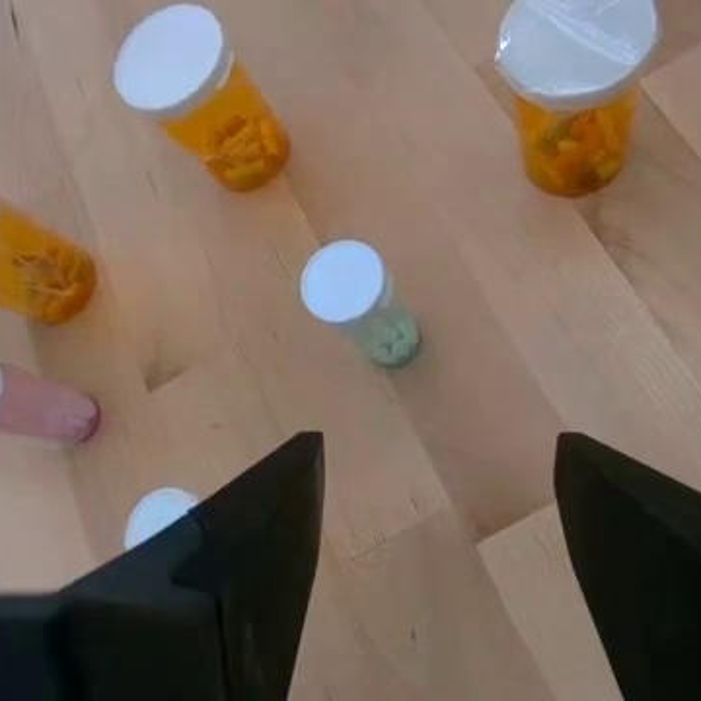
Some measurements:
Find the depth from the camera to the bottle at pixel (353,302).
0.185 meters

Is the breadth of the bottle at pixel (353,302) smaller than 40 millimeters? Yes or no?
Yes

